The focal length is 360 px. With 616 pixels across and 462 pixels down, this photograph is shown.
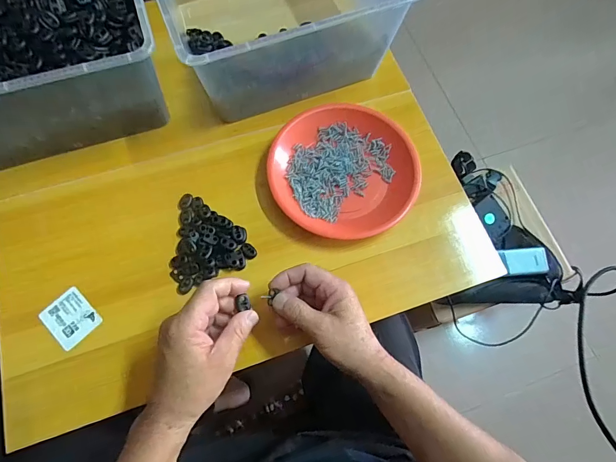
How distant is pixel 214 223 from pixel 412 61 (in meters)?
1.140

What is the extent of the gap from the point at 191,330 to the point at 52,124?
330 millimetres

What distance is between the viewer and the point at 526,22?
123.1cm

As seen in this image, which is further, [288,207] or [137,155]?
[137,155]

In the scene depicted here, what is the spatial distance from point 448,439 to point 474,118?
52.14 inches

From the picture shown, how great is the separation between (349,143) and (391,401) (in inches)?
12.87

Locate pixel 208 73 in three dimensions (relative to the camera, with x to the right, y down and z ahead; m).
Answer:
(-0.122, -0.192, 0.444)

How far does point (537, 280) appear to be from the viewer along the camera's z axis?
2.272ft

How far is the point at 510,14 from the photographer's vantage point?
1.264 m

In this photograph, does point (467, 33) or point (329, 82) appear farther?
point (467, 33)

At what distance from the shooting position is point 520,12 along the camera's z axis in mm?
1244

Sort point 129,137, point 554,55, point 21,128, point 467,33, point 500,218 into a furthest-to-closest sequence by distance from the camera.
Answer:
point 467,33 > point 554,55 > point 500,218 > point 129,137 > point 21,128

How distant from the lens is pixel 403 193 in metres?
0.466

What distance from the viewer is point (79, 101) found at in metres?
0.440

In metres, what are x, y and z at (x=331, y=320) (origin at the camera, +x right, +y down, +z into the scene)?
(0.023, 0.087, 0.355)

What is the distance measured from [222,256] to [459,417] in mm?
304

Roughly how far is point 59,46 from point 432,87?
114.7 cm

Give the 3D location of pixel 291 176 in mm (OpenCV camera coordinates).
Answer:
(-22, -72, 481)

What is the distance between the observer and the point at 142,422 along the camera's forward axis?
313mm

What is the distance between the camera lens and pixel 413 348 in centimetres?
51.0

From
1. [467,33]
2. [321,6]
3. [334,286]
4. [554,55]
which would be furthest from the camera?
[467,33]

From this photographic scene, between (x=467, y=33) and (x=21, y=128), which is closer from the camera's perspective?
(x=21, y=128)

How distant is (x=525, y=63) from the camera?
1244 millimetres
